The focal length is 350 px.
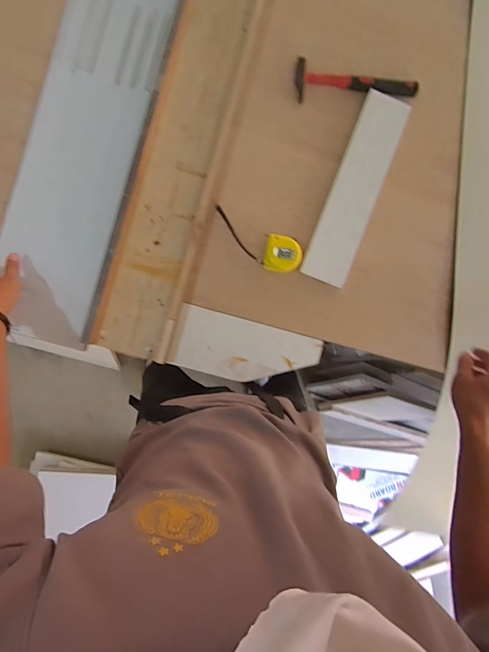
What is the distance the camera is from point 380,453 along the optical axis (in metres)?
1.499

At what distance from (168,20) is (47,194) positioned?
412 mm

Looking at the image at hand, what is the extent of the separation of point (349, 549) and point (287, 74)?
0.797 m

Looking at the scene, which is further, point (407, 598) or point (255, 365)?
point (255, 365)

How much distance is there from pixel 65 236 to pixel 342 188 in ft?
1.794

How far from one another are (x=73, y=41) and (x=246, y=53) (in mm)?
332

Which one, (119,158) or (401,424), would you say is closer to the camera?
(119,158)

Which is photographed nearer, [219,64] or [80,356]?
[219,64]

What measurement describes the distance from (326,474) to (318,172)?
574 mm

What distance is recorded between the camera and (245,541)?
242 millimetres

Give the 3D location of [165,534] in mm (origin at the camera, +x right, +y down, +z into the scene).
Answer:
(-52, 137, 230)

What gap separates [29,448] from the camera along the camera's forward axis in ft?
4.804

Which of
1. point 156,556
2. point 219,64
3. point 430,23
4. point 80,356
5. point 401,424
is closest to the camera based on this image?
point 156,556

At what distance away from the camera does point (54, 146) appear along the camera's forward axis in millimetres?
655

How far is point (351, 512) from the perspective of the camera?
1.516m

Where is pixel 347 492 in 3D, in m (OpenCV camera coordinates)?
(0.451, 0.727, 1.530)

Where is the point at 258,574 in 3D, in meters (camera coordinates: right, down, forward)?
(0.008, 0.152, 0.214)

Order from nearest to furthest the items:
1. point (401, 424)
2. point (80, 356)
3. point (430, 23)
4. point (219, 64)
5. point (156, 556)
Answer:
point (156, 556)
point (219, 64)
point (430, 23)
point (401, 424)
point (80, 356)

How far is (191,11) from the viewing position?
0.656 metres

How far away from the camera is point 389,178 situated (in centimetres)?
73.8

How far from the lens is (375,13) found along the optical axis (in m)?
0.795

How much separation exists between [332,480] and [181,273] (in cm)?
41.9

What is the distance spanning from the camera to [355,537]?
0.925 feet
